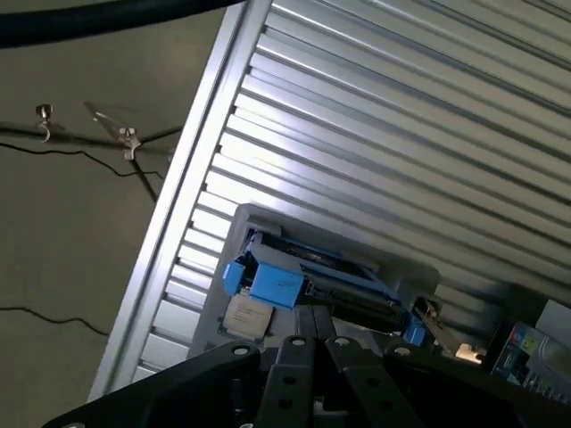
### Tell which is farther away: the disk at [309, 283] or the surface at [511, 89].
The surface at [511, 89].

### Tell which is farther away: the surface at [103, 189] or the surface at [222, 267].
The surface at [103, 189].

### Tell which is farther away: the surface at [467, 350] or the surface at [46, 181].
The surface at [46, 181].

### Tell which is farther away: the surface at [111, 353] or the surface at [118, 111].
The surface at [118, 111].

### Taking depth into account, what's the distance between the disk at [309, 283] and the surface at [467, 350] (inches)?
About 5.1 inches.

### Can you measure the surface at [111, 353] to the surface at [103, 189] (inches)?
About 38.6 inches.

